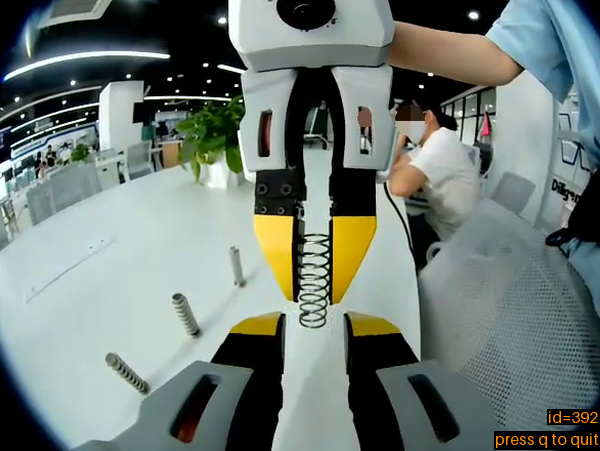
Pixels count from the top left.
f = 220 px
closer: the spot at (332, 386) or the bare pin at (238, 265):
spot at (332, 386)
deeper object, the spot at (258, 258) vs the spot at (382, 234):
spot at (382, 234)
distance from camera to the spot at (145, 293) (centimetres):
23.6
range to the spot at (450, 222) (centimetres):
78.3
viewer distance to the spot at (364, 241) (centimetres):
9.7
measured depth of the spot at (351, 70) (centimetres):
8.8
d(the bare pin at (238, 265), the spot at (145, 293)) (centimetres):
14.9
